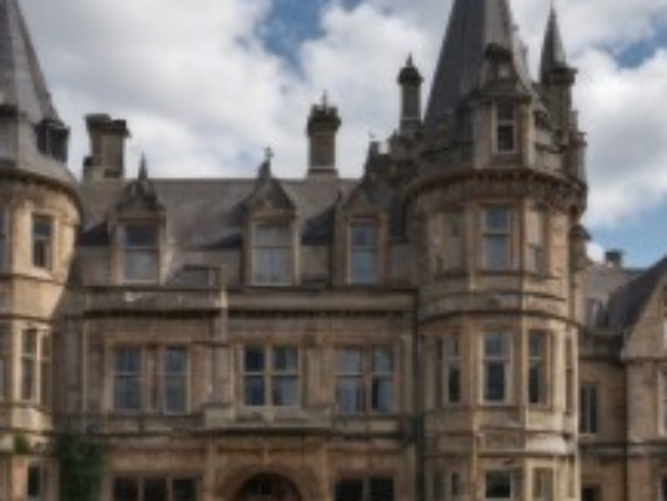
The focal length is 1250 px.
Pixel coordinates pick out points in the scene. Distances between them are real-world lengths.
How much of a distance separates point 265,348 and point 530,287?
23.0 ft

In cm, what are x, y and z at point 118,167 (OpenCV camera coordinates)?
(-639, -245, 3715)

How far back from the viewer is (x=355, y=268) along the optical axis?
33.4m

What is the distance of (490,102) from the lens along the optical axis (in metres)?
31.2

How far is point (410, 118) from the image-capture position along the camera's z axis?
1452 inches

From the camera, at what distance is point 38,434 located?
31.3 metres

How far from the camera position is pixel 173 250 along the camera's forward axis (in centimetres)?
3414

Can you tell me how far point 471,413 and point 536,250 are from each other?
14.3ft

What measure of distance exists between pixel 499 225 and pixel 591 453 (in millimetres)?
7611

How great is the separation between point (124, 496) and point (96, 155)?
34.8 feet

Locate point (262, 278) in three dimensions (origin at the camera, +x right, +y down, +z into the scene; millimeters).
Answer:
(-1904, 752, 33558)

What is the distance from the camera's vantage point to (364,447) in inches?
1262

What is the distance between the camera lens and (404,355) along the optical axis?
3239 cm

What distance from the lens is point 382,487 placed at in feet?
106

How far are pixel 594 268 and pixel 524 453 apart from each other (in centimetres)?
943

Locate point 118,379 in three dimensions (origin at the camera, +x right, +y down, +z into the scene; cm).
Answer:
(-565, 339, 3255)

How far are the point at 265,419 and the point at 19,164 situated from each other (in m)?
8.90

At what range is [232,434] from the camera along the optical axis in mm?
31340
